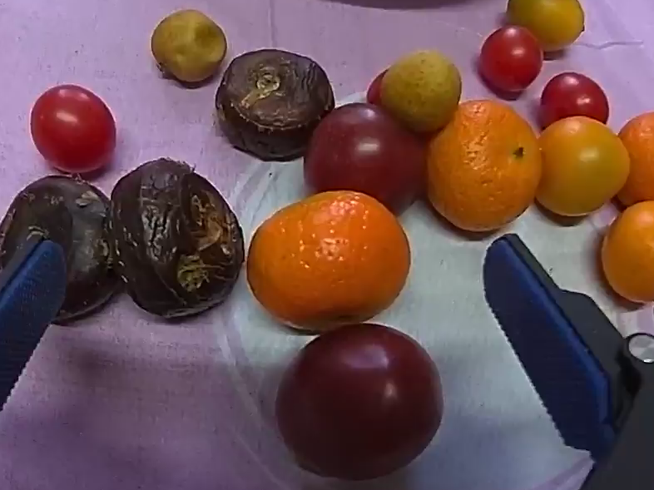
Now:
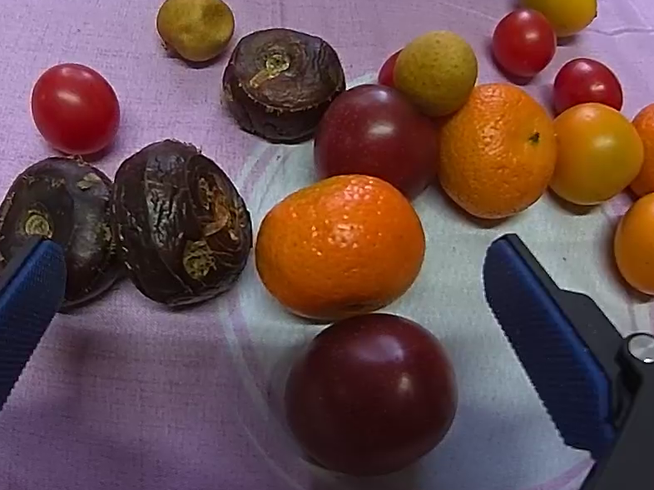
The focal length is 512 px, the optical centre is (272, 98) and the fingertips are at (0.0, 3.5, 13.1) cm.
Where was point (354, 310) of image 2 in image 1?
[341, 321]
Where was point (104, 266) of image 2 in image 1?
[101, 280]
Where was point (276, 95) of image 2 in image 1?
[267, 114]
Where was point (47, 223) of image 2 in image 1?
[46, 236]
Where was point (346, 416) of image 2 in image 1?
[336, 423]
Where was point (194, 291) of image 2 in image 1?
[188, 303]
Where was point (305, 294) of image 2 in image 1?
[294, 305]
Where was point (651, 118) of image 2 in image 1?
[638, 130]
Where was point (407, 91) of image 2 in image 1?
[393, 109]
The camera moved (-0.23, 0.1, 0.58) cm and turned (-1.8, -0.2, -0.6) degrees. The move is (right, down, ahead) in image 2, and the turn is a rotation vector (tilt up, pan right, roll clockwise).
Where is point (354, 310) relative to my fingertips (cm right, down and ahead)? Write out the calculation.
Match in image 1: (341, 321)
Lens distortion: significant, but it mostly cancels in the depth
Without the rotation = (341, 321) rotated by (1.8, 0.2, 0.6) degrees = (340, 303)
Disparity in x = 340 - 354 = -14 px
Pixels from centre = 340 - 272 = 68 px
Depth = (focal length * move right - pixels from centre * move ahead) / disparity = (512 * (-0.23) - 68 * 0.58) / (-14) = (-117.76 - 39.44) / (-14) = -157.2 / (-14) = 11.2 cm
Right of the camera: about 1.9 cm
Down from the camera: about 5.0 cm
From the fingertips = (right, down, depth) - fingertips = (1.9, 5.0, 11.2) - (0.0, 3.5, 13.1) = (1.9, 1.5, -1.9) cm
Would the fingertips close on that exact spot? yes
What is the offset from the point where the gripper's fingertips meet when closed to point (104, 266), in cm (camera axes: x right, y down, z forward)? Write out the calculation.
Match in image 1: (101, 280)
Lens distortion: too large to triangulate
Depth: about 12.0 cm
Right of the camera: about -4.3 cm
Down from the camera: about 4.3 cm
From the fingertips = (right, down, depth) - fingertips = (-4.3, 4.3, 12.0) - (0.0, 3.5, 13.1) = (-4.3, 0.8, -1.1) cm
Would the fingertips close on that exact spot? maybe
